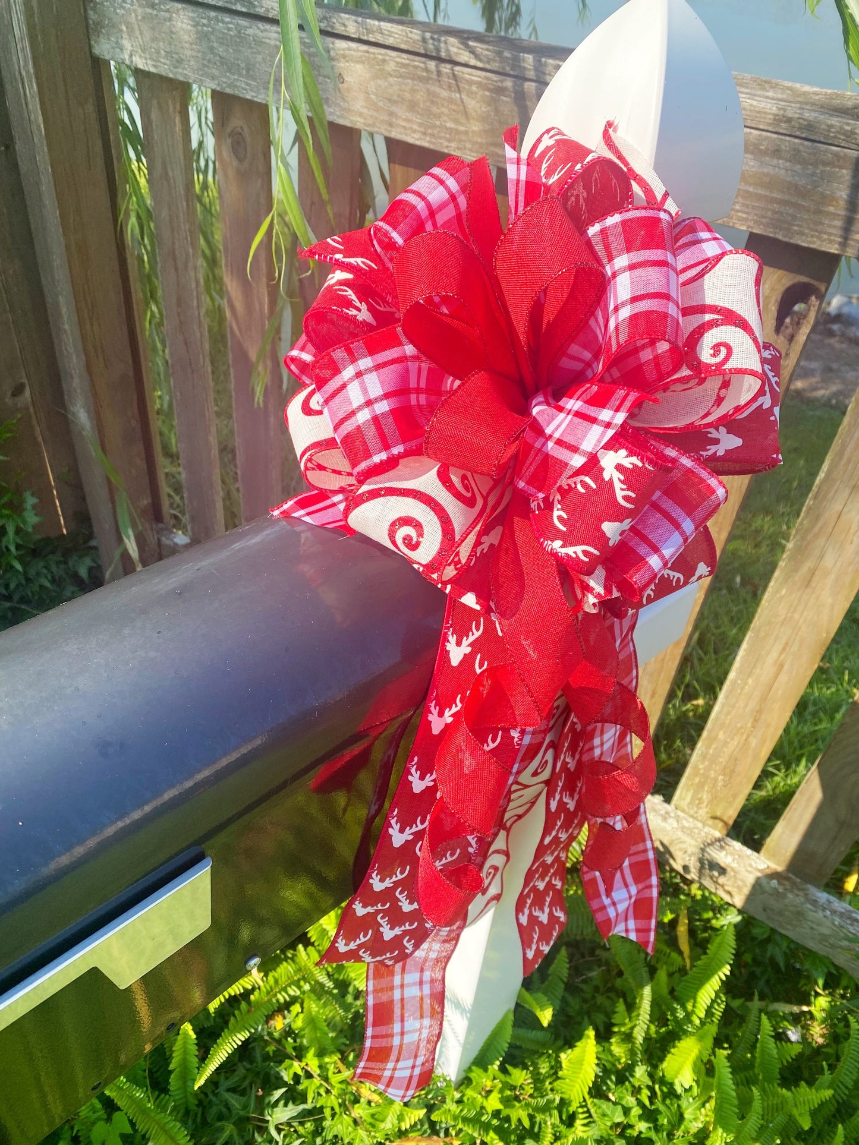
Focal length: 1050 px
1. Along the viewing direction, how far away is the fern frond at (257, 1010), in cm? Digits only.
89.2
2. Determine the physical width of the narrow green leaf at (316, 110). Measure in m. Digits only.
0.010
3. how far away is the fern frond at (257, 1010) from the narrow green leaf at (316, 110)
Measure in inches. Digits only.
28.0
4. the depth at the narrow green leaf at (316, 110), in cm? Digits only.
71.9
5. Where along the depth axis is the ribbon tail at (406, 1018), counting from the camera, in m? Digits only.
0.683
